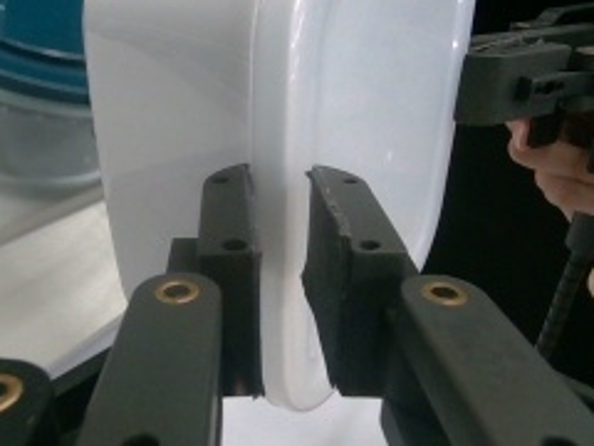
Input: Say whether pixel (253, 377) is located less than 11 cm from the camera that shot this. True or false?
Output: True
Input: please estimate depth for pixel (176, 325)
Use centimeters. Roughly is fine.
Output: Approx. 7 cm
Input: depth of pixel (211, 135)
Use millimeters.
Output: Approx. 130 mm
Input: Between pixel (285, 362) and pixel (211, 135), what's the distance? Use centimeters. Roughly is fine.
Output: Approx. 6 cm
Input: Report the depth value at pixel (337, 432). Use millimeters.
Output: Approx. 478 mm
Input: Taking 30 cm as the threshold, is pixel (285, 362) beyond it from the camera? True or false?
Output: False
